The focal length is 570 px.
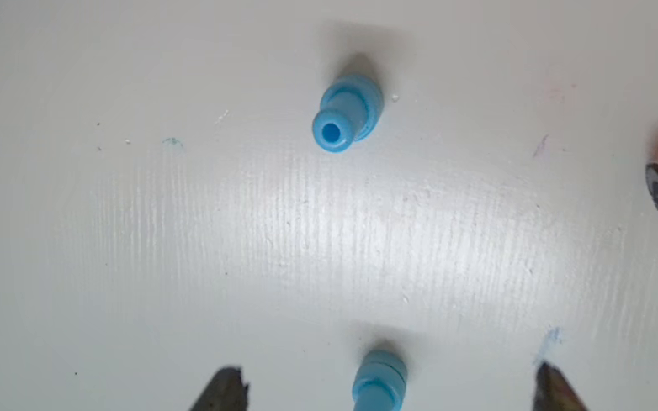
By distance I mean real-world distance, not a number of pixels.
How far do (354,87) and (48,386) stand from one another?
26.1 centimetres

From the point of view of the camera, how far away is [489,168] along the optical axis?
0.813ft

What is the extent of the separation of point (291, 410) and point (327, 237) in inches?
4.02

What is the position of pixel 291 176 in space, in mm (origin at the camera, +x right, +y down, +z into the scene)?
(-16, -15, 276)

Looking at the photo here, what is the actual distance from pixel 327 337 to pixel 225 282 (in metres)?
0.059

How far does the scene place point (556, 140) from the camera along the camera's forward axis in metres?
0.234

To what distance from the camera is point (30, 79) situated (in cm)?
29.1

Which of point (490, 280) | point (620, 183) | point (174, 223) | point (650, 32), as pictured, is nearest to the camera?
point (650, 32)

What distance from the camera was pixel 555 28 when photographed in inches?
8.44

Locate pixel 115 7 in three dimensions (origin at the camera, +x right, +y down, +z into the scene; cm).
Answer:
(-9.8, -8.8, 26.2)

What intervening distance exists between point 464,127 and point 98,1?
17.7cm

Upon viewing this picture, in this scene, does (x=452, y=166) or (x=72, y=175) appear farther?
(x=72, y=175)

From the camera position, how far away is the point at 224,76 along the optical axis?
26.3 cm

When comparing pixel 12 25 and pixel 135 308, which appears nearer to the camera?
pixel 12 25

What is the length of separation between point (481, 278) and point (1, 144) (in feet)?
0.828

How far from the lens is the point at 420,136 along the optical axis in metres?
0.250

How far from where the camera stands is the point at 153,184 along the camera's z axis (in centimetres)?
29.8

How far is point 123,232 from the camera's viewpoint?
315 millimetres

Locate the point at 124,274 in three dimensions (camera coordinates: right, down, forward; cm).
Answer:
(-10.7, 3.0, 32.6)

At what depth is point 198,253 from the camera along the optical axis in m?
0.308

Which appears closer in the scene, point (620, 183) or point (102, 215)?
point (620, 183)

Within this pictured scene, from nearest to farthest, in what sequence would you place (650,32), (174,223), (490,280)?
(650,32)
(490,280)
(174,223)

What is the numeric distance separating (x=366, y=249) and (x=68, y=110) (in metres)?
0.161
